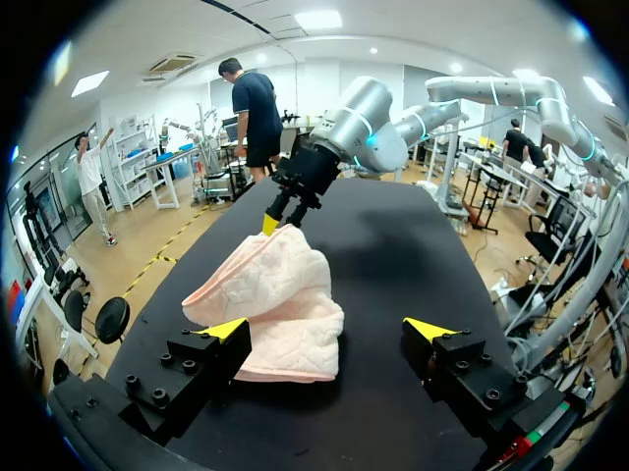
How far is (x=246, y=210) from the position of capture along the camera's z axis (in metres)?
0.597

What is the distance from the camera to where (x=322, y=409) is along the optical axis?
7.53 inches

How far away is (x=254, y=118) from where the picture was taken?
1.271m

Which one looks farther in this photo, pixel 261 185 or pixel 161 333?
pixel 261 185

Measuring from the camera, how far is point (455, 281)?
35.3 cm

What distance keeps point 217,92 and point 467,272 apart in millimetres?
5870

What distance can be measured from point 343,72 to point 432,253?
4919 mm

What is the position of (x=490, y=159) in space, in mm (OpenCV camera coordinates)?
(1801, -908, 1561)

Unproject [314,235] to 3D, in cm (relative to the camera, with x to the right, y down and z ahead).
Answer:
(-2.1, -1.8, 48.2)

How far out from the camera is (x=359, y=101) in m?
0.306

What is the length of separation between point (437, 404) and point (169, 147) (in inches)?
162.85

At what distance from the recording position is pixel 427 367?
2.90 inches

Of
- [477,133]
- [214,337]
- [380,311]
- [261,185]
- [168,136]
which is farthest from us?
[477,133]

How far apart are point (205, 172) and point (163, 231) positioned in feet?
3.223

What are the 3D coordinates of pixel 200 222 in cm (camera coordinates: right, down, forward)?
(-134.9, -23.6, 201.1)

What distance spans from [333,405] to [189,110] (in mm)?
5311

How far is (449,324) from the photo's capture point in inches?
10.90

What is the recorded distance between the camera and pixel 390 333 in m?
0.278

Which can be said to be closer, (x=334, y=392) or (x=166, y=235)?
(x=334, y=392)

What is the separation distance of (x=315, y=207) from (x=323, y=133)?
0.464ft

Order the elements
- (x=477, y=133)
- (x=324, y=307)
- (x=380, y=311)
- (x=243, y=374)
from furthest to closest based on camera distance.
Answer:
(x=477, y=133), (x=380, y=311), (x=324, y=307), (x=243, y=374)

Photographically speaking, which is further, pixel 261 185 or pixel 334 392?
pixel 261 185

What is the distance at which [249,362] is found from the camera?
0.654ft
